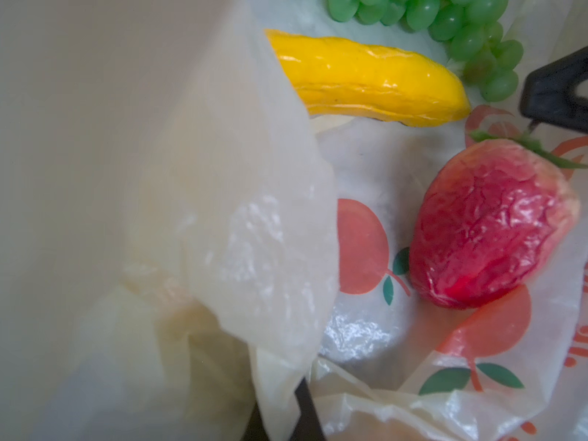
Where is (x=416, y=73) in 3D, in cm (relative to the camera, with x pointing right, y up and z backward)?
(5.7, 6.4, -12.0)

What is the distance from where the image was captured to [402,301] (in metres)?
0.120

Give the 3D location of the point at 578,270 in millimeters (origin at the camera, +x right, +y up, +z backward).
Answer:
(116, -19, -103)

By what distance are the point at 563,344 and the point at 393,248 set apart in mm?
68

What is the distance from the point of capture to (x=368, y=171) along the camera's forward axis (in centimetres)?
13.0

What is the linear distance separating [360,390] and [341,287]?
3.9 cm

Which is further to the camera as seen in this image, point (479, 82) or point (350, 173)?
point (479, 82)

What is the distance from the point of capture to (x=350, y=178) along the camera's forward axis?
0.125 metres

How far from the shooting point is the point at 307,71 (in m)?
0.102

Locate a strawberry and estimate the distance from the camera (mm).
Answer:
[488,224], 94 mm

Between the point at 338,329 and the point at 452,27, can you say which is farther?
the point at 452,27

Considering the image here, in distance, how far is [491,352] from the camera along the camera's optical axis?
0.097 meters

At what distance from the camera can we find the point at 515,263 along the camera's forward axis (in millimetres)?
95

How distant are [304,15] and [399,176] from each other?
100mm

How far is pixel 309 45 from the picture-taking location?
4.01 inches

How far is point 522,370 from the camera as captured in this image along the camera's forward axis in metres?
0.094

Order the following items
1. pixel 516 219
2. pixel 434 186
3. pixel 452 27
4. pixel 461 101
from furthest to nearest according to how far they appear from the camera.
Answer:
pixel 452 27, pixel 461 101, pixel 434 186, pixel 516 219

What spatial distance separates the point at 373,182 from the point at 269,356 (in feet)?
0.303
